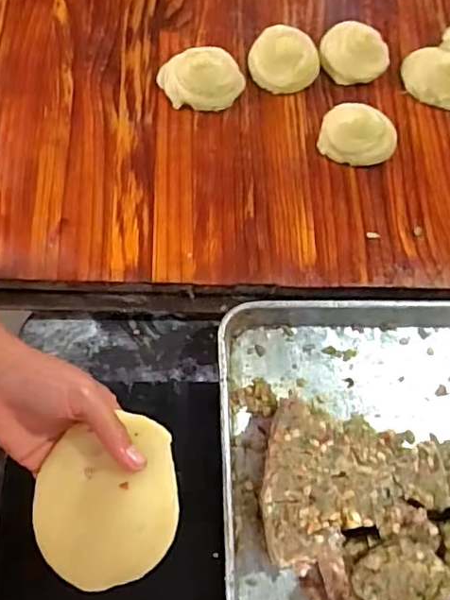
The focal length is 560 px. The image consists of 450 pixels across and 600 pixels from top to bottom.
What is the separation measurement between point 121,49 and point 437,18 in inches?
15.49

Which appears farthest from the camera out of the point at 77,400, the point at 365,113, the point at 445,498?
the point at 365,113

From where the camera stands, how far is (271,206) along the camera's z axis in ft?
1.956

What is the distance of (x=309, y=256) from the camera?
58.2 centimetres

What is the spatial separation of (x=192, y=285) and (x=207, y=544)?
0.245 meters

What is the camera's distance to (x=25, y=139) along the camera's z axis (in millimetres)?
590

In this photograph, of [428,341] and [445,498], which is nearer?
[445,498]

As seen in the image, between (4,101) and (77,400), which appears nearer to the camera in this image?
(77,400)

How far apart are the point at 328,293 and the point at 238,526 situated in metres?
0.240

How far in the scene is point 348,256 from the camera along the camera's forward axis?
58.9 centimetres

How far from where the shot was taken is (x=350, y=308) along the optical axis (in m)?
0.555

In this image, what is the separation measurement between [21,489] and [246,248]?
1.042ft

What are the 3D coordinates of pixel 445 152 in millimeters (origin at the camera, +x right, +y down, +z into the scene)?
(251, -168, 640)

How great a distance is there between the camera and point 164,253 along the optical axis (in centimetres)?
56.6

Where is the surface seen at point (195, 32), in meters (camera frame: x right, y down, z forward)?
(-0.036, -0.325, 0.667)

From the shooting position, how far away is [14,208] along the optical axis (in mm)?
573

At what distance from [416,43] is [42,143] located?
462 millimetres

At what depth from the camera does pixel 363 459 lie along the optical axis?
49.3cm

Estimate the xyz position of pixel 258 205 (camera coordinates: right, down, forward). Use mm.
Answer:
(36, -102, 597)

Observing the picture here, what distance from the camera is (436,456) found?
0.505m

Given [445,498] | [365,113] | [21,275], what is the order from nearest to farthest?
[445,498] < [21,275] < [365,113]

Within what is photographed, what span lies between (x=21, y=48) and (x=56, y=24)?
0.051 meters

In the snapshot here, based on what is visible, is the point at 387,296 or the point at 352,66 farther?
the point at 352,66
